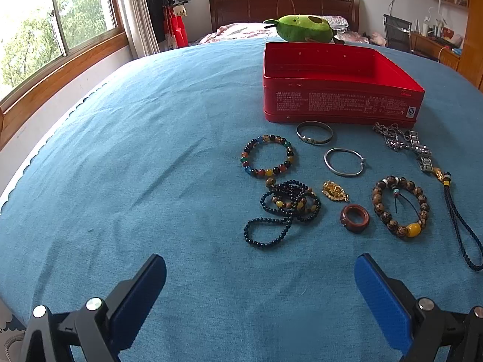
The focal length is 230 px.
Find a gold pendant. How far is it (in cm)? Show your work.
Location: (336, 191)
Opposite edges: (322, 186), (349, 199)
Span in pixels = √((349 − 322)² + (199 − 186)²) = 30 px
True span ≈ 3.1 cm
Depth = focal length × true span / span in pixels = 230 × 3.1 / 30 = 23.8 cm
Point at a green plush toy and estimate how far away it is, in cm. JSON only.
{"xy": [302, 29], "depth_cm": 56.6}
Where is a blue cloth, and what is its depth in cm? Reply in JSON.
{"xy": [148, 173], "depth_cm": 26.7}
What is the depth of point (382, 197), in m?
0.223
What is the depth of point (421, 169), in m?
0.245
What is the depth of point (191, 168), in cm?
26.7
